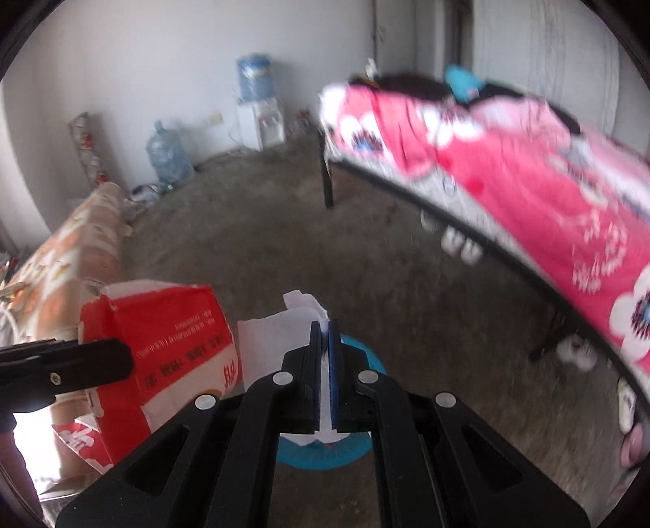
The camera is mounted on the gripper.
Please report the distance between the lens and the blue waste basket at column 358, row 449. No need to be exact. Approximately 13 inches
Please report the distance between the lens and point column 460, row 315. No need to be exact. Approximately 28 inches
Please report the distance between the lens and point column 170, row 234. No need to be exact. Approximately 43 inches
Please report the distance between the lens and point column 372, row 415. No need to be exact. Approximately 3 inches
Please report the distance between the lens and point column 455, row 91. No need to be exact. Approximately 29 inches
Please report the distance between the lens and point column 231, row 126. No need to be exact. Approximately 67 inches
